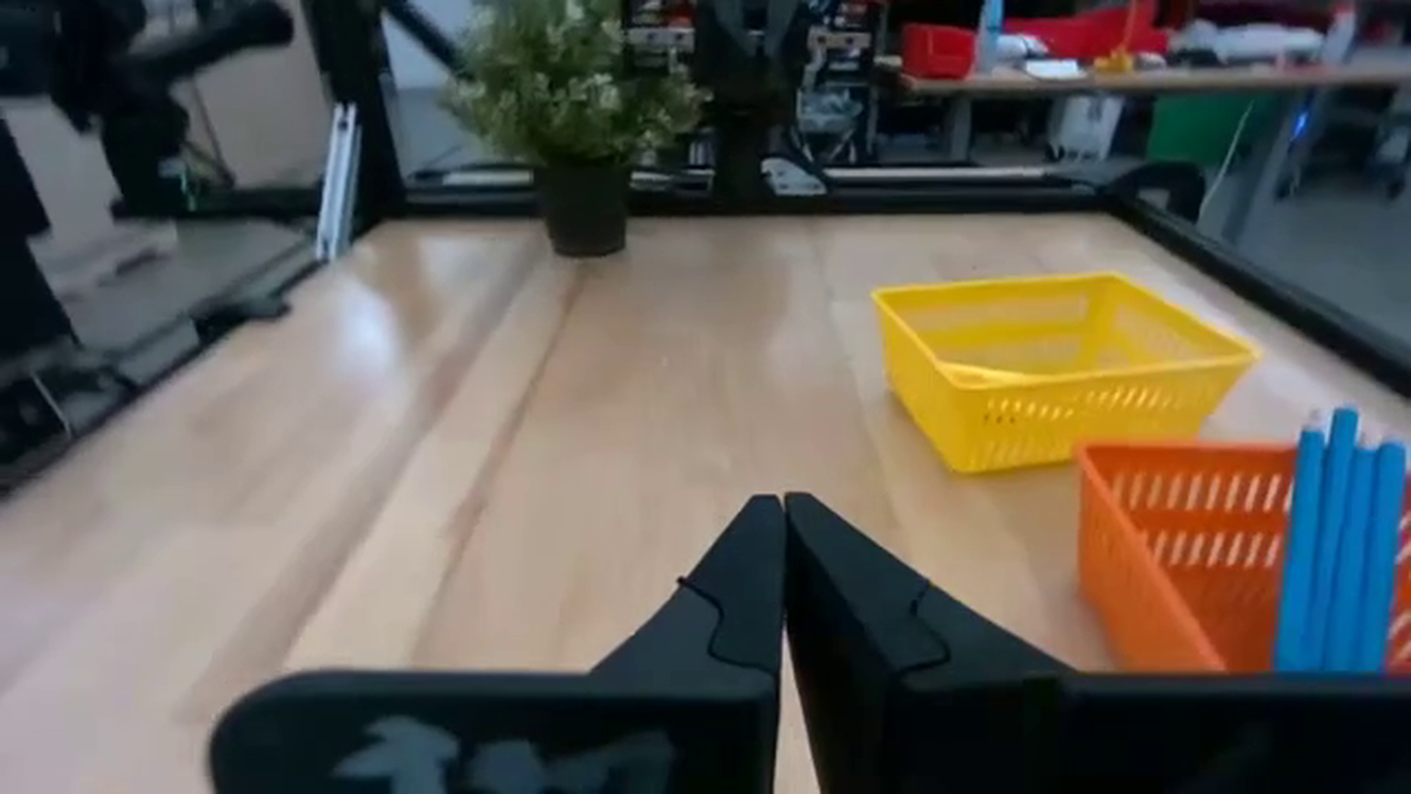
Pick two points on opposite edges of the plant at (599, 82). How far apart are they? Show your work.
Physical size ≈ 18.4 cm
Opposite edges: (450, 82), (688, 82)
Size in pixels = 688 - 450 = 238 px
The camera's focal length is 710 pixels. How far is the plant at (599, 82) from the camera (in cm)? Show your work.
Distance from the camera = focal length · physical size / size in pixels = 710 · 18.4 / 238 = 54.9 cm
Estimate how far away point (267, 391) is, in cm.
42.0
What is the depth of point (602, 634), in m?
0.263
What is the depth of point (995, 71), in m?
2.196
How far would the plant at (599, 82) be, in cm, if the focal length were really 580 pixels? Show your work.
Distance from the camera = focal length · physical size / size in pixels = 580 · 18.4 / 238 = 44.8 cm
